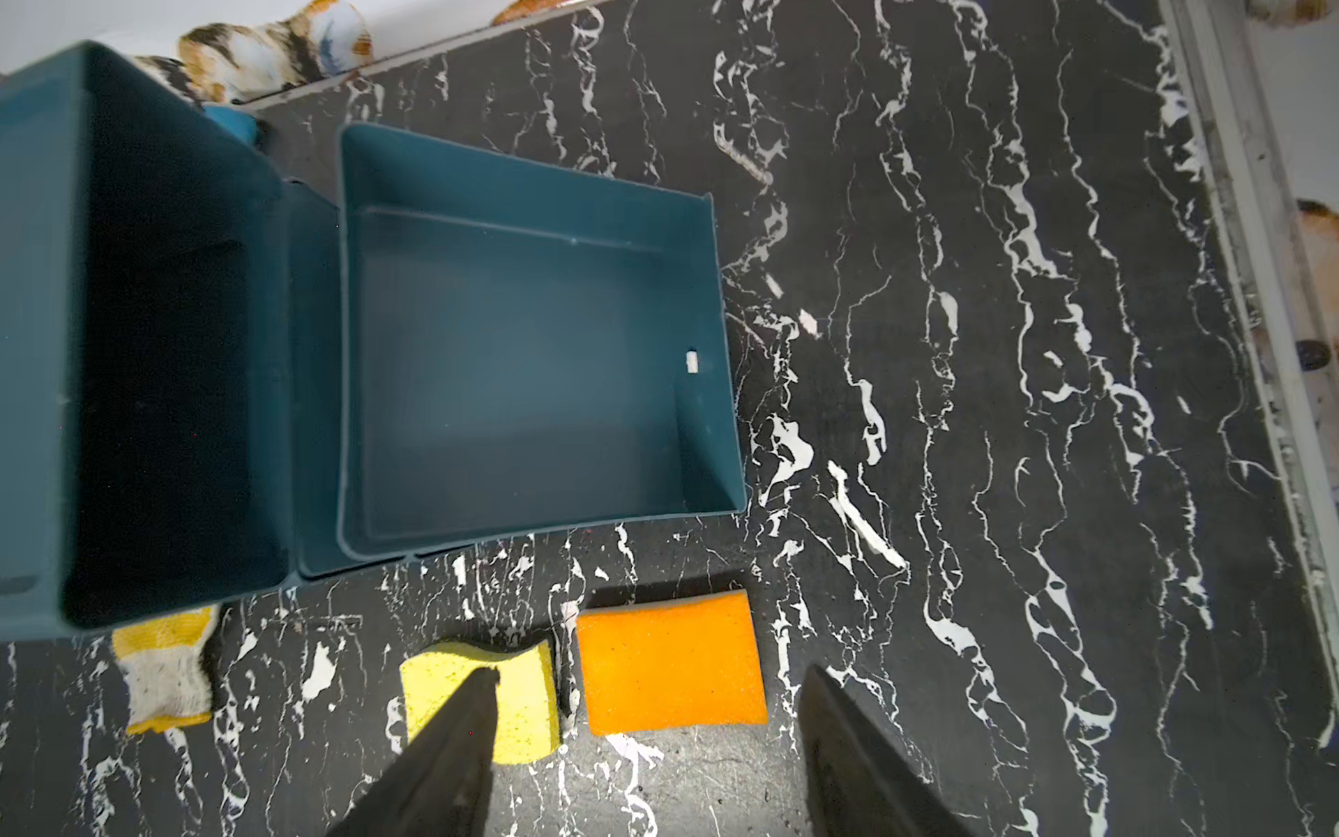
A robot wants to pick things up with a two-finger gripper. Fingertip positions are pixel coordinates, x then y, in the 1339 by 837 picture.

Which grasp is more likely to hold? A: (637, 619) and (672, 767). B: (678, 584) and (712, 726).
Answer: B

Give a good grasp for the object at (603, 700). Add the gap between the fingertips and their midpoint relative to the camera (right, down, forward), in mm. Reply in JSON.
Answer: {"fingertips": [[660, 582], [682, 734]], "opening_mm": 90, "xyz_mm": [14, 144, 312]}

